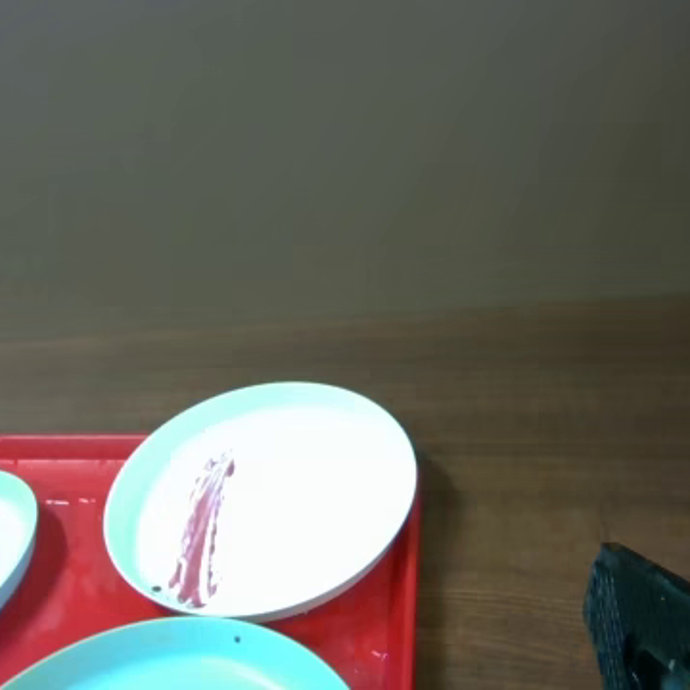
Tell me the along-axis distance from the gripper's tips to the red tray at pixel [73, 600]. Roughly is fine. Use a full sentence.
The forward distance from the fingertips along the tool axis to the red tray is 179 millimetres.
How far is the white plate at pixel [261, 499] in front of your fingers, counting only the direction they point? Roughly is fine. Use a full sentence.
The approach-axis offset between the TCP and the white plate at pixel [261, 499] is 233 millimetres.
Align with the red tray: left or right? Use a full sentence.
Measured against the claw, the red tray lies left.
right of the claw: the white plate at pixel [261, 499]?
No
tell me up or down in the wrist image to point at the red tray
Use a full sentence.
For the fingers to point right at the red tray, the wrist-cam view says move down.
